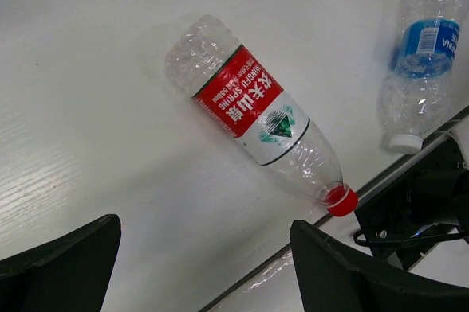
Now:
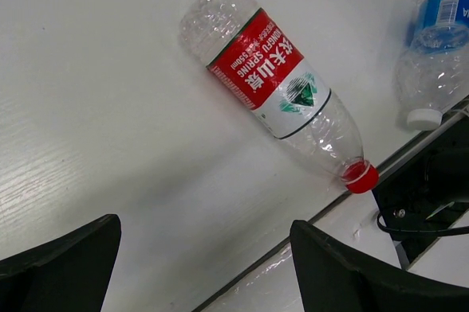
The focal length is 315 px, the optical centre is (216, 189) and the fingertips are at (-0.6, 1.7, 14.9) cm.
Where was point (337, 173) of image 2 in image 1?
[319, 197]
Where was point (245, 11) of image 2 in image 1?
[226, 48]
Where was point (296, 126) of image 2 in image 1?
[276, 155]
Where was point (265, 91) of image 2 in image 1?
[245, 122]
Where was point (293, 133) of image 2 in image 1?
[274, 160]
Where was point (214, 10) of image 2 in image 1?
[196, 49]
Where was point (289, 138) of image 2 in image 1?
[270, 164]
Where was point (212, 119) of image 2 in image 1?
[197, 146]
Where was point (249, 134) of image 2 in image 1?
[233, 160]
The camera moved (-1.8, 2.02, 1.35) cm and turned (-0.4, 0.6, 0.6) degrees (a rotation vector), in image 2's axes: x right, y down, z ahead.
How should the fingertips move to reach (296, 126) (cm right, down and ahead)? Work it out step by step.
In image 1: (276, 155)
Lens distortion: small
Without the rotation = (276, 155) rotated by (0.4, -0.6, -0.6) degrees = (272, 152)
Disparity in y = 152 - 126 = 26 px
Pixels from centre = 152 - 189 = -37 px
Depth = (focal length * move down - pixels from centre * move ahead) / disparity = (315 * 2.02 - (-37) * 1.35) / 26 = (636.3 - (-49.95)) / 26 = 686.25 / 26 = 26.4 cm
Right of the camera = (x - centre x) * depth / focal length = (296 - 216) * 26.4 / 315 = 6.7 cm
Down from the camera = (y - centre y) * depth / focal length = (126 - 189) * 26.4 / 315 = -5.3 cm
From the fingertips = (right, down, depth) - fingertips = (6.7, -5.3, 26.4) - (-0.6, 1.7, 14.9) = (7.3, -7.0, 11.5) cm
Would closing now pinch that exact spot? no
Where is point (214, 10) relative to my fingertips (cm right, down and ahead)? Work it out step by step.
In image 1: (196, 49)
Lens distortion: small
Without the rotation = (196, 49) rotated by (0.4, -0.6, -0.6) degrees = (191, 46)
Disparity in y = 46 - 10 = 36 px
Pixels from centre = 46 - 189 = -143 px
Depth = (focal length * move down - pixels from centre * move ahead) / disparity = (315 * 2.02 - (-143) * 1.35) / 36 = (636.3 - (-193.05)) / 36 = 829.35 / 36 = 23.0 cm
Right of the camera ≈ -0.1 cm
Down from the camera ≈ -13.3 cm
From the fingertips = (right, down, depth) - fingertips = (-0.1, -13.3, 23.0) - (-0.6, 1.7, 14.9) = (0.5, -15.0, 8.1) cm
Would closing now pinch that exact spot? no
